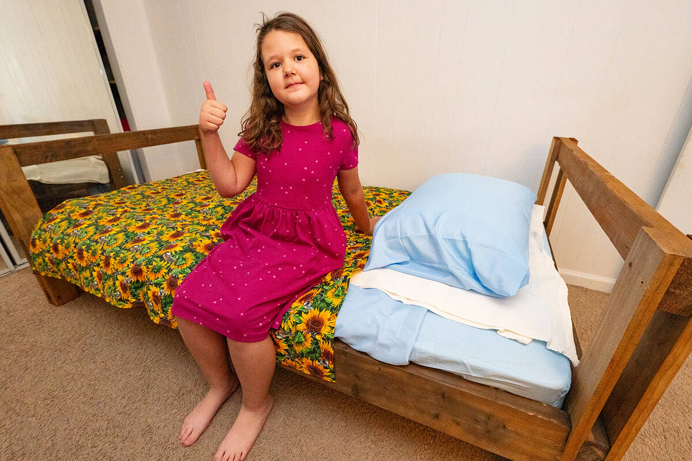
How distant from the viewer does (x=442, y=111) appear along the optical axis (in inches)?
59.1

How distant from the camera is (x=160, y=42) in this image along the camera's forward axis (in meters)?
2.04

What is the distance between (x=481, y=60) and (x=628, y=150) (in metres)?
0.70

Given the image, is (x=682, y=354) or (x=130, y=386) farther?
(x=130, y=386)

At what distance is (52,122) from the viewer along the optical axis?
192cm

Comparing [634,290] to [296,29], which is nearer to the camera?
[634,290]

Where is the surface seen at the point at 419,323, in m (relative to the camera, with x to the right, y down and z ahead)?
(0.16, 0.21, 0.71)

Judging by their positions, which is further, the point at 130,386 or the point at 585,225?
the point at 585,225

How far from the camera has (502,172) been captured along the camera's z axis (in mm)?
1503

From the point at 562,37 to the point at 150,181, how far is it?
2.55 meters

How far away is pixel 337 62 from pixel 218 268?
50.5 inches

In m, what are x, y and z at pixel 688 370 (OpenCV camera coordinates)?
(1.20, 0.49, 1.11)

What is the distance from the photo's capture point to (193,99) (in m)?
2.11

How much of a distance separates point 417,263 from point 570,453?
18.9 inches

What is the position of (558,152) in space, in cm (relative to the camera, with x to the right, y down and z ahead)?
(83, -31, 124)

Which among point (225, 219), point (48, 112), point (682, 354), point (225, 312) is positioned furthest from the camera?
point (48, 112)

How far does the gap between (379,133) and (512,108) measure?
62 centimetres

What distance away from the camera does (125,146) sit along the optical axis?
1.62 meters

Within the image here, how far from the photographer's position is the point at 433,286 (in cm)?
80

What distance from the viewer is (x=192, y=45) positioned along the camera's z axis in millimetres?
1926

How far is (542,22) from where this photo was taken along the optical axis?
4.05 ft

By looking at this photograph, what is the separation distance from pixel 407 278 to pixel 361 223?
0.34m

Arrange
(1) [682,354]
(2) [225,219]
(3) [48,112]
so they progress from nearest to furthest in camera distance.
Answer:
(1) [682,354]
(2) [225,219]
(3) [48,112]
